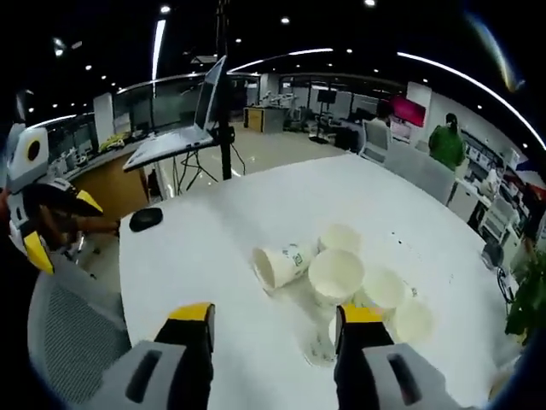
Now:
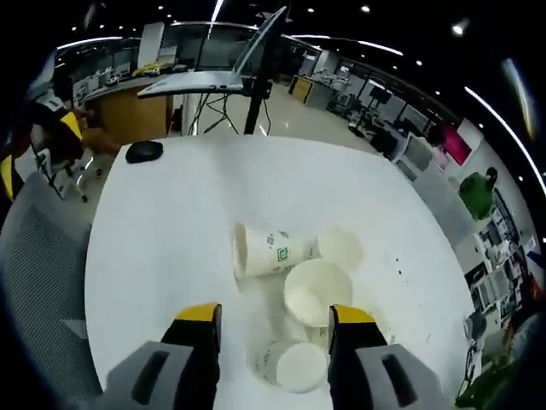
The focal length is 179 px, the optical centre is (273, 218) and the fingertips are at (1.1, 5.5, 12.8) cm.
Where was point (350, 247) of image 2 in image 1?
[348, 236]
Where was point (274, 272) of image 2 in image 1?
[297, 276]
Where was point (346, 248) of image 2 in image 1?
[346, 238]
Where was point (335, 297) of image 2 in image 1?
[353, 277]
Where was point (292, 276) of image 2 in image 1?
[312, 271]
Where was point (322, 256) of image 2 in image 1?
[327, 248]
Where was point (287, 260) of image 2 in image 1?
[303, 263]
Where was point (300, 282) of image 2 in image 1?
[321, 275]
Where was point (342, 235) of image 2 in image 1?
[340, 229]
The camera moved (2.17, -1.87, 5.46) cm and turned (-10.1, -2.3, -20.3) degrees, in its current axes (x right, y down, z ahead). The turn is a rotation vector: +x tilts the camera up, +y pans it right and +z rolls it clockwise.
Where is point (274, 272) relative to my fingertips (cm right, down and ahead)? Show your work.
Same point in image 1: (297, 276)
Lens distortion: small
Corrected for the turn = (297, 276) rotated by (10.1, 2.3, 20.3) degrees = (288, 249)
Shift in y = 249 - 272 = -23 px
Pixels from centre = 249 - 218 = 31 px
Depth = (focal length * move down - pixels from centre * move ahead) / shift = (179 * (-1.87) - 31 * 5.46) / (-23) = (-334.73 - 169.26) / (-23) = -503.99 / (-23) = 21.9 cm
Right of the camera: about 0.0 cm
Down from the camera: about 6.7 cm
From the fingertips = (right, down, depth) - fingertips = (0.0, 6.7, 21.9) - (1.1, 5.5, 12.8) = (-1.1, 1.2, 9.1) cm
Would the fingertips close on that exact spot? no
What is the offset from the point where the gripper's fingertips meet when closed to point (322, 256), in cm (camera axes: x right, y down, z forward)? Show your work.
Same point in image 1: (327, 248)
Lens distortion: small
Corrected for the turn = (327, 248) rotated by (10.1, 2.3, 20.3) degrees = (325, 235)
Shift in y = 235 - 256 = -21 px
Pixels from centre = 235 - 218 = 17 px
Depth = (focal length * move down - pixels from centre * move ahead) / shift = (179 * (-1.87) - 17 * 5.46) / (-21) = (-334.73 - 92.82) / (-21) = -427.55 / (-21) = 20.4 cm
Right of the camera: about 5.7 cm
Down from the camera: about 4.5 cm
From the fingertips = (right, down, depth) - fingertips = (5.7, 4.5, 20.4) - (1.1, 5.5, 12.8) = (4.6, -1.0, 7.6) cm
Would the fingertips close on that exact spot? no
